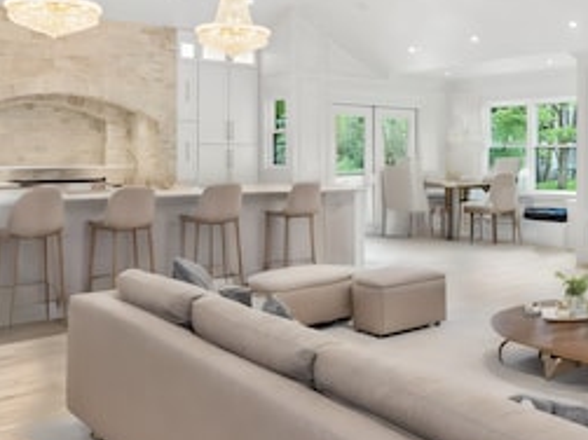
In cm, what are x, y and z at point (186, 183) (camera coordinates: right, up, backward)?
(-136, 51, -928)

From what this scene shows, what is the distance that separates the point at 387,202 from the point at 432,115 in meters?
1.80

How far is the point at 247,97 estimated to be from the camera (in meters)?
9.69

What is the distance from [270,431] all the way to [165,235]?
14.9 feet

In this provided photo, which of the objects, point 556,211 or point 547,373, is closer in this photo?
point 547,373

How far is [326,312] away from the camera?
5.09 metres

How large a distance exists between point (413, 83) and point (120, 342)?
8.46 m

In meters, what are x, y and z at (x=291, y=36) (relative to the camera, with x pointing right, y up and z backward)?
(-0.01, 2.50, -9.30)

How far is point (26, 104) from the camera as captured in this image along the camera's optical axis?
342 inches

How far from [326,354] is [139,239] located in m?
4.44

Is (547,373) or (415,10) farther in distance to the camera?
(415,10)

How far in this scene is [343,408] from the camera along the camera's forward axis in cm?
192

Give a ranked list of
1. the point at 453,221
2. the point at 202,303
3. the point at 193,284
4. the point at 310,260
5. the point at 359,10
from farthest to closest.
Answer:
the point at 453,221
the point at 359,10
the point at 310,260
the point at 193,284
the point at 202,303

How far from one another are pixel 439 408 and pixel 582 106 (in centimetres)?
709

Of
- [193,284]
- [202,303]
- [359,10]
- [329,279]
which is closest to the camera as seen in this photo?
[202,303]

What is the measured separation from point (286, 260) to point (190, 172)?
272 cm

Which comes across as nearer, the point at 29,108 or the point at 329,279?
the point at 329,279

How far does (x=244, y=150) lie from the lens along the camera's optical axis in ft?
32.0

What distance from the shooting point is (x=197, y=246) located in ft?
21.4

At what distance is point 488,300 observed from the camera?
6.04 meters

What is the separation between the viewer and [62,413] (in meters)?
3.76

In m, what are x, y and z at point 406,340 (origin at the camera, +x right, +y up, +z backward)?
(0.79, -0.81, -4.86)

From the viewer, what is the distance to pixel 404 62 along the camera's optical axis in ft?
31.1
